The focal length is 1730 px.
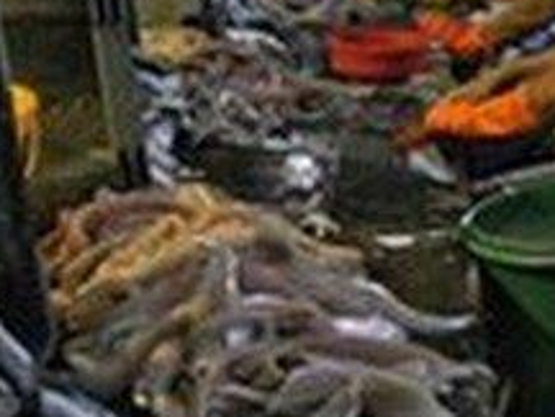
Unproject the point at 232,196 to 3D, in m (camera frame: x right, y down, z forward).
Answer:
(-0.11, -0.03, 4.35)

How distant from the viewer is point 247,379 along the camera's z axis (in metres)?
3.01

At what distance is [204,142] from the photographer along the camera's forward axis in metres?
4.98

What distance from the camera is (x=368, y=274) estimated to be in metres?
3.80

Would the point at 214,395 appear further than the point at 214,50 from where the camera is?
No

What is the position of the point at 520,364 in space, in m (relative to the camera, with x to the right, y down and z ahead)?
(0.48, 0.31, 3.45)

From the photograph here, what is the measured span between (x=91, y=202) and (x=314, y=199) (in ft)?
2.27

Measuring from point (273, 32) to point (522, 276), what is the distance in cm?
324

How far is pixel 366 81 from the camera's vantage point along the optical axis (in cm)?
605

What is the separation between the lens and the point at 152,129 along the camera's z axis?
15.4 ft

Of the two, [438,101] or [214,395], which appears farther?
[438,101]

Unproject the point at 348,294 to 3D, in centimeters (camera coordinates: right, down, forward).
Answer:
(14, 17, 339)

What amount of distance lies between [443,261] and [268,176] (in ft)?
2.81

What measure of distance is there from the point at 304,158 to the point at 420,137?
33 cm

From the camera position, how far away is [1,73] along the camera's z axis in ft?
10.1

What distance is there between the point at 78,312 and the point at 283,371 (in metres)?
0.50

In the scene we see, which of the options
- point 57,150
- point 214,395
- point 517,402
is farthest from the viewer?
point 57,150

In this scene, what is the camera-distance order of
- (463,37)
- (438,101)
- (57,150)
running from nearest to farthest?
(57,150) → (438,101) → (463,37)

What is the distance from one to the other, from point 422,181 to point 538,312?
138cm

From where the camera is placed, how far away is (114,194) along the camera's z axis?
400 centimetres

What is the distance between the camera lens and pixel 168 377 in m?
3.02

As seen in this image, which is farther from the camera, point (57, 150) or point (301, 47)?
point (301, 47)

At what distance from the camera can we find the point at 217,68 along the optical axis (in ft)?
18.3
